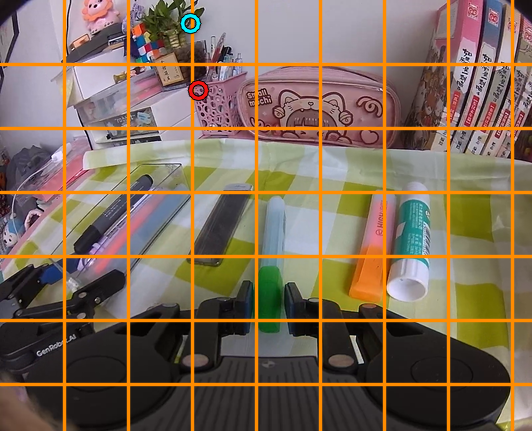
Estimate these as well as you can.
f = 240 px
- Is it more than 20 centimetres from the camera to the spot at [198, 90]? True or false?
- True.
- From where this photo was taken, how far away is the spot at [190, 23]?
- 31.6 centimetres.
